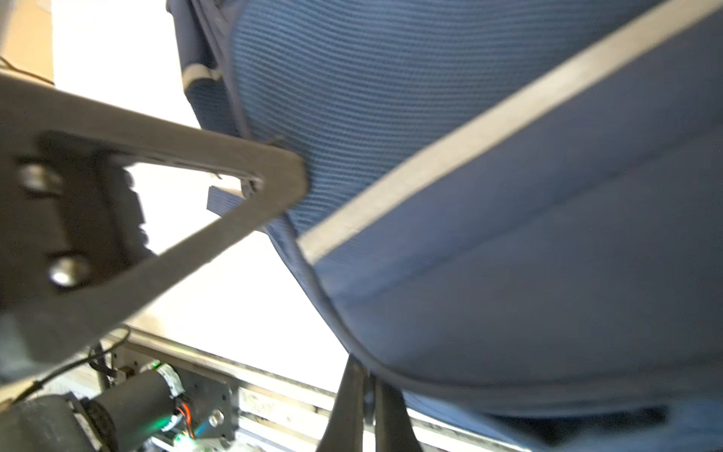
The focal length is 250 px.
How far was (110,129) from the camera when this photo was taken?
0.064m

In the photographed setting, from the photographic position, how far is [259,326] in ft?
0.831

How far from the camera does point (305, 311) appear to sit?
236mm

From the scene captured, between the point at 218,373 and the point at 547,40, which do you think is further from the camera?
the point at 218,373

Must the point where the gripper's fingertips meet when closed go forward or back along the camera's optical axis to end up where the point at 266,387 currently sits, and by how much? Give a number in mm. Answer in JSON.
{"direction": "forward", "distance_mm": 161}

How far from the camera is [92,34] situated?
320 mm

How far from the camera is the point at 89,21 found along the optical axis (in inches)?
12.64

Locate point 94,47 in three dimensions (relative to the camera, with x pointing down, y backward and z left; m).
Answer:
(-0.204, -0.320, 0.345)

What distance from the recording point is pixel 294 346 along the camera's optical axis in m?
0.241

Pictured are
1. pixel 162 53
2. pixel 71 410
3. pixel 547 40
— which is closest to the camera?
pixel 547 40

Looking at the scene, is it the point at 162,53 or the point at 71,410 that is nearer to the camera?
the point at 71,410

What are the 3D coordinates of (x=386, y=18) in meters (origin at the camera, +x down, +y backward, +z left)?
(-0.057, -0.076, -0.006)

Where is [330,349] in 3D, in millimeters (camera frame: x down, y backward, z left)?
(110, -229, 33)

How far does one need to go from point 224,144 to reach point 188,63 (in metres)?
0.073

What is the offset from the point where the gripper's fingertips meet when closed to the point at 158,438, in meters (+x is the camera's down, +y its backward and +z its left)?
(0.177, -0.187, 0.231)

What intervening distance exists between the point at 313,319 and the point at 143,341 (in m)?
0.253

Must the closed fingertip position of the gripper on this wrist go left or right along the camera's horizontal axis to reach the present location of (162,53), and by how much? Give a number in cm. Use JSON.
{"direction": "left", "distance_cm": 22.7}

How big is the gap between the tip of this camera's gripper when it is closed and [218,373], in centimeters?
26.4

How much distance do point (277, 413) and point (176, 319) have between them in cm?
15.6

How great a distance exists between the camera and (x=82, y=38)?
327 mm

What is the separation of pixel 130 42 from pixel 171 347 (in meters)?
0.342

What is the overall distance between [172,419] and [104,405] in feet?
0.223

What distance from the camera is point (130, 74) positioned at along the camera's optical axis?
299 mm

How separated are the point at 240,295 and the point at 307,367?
96 millimetres

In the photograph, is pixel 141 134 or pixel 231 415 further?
pixel 231 415

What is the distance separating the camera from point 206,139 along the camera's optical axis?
0.074 meters

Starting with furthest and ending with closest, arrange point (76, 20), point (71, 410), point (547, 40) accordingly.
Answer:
point (76, 20) → point (71, 410) → point (547, 40)
